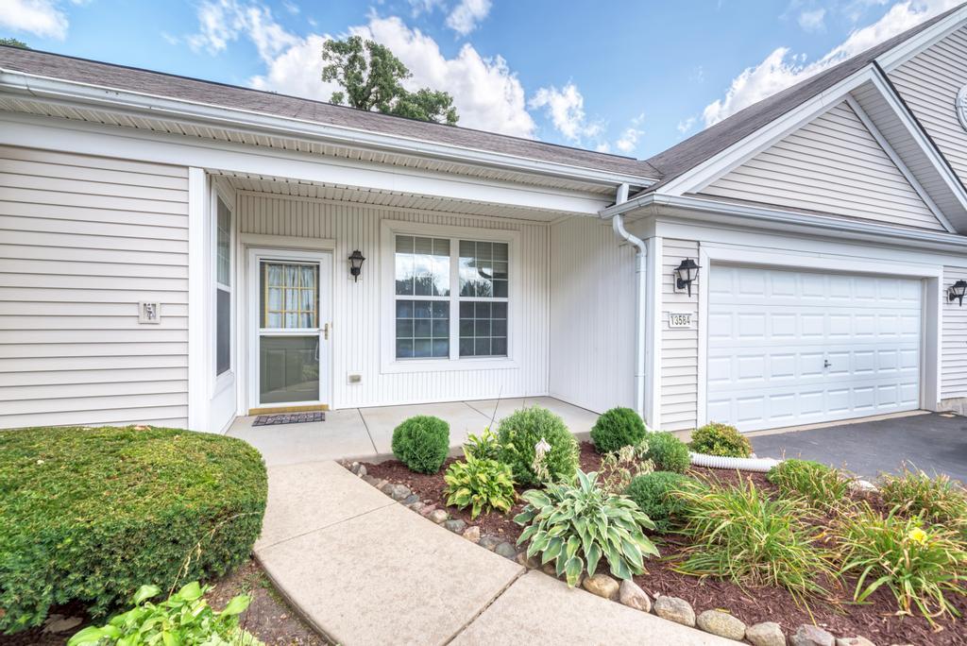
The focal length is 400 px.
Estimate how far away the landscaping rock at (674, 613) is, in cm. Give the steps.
Endpoints: (653, 602), (695, 616)
Physical size ≈ 19.4 cm
Apparent size = √((695 - 653)² + (616 - 602)²) = 44 px
Depth = focal length × physical size / apparent size = 400 × 19.4 / 44 = 176.4 cm
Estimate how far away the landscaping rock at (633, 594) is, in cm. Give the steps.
Endpoints: (619, 589), (651, 601)
Physical size ≈ 15.6 cm
Apparent size = √((651 - 619)² + (601 - 589)²) = 34 px
Depth = focal length × physical size / apparent size = 400 × 15.6 / 34 = 183.5 cm
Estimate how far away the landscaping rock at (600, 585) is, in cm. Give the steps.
Endpoints: (582, 580), (619, 593)
Physical size ≈ 18.4 cm
Apparent size = √((619 - 582)² + (593 - 580)²) = 39 px
Depth = focal length × physical size / apparent size = 400 × 18.4 / 39 = 188.7 cm
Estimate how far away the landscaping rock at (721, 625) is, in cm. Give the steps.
Endpoints: (696, 616), (745, 631)
Physical size ≈ 21.0 cm
Apparent size = √((745 - 696)² + (631 - 616)²) = 51 px
Depth = focal length × physical size / apparent size = 400 × 21.0 / 51 = 164.7 cm
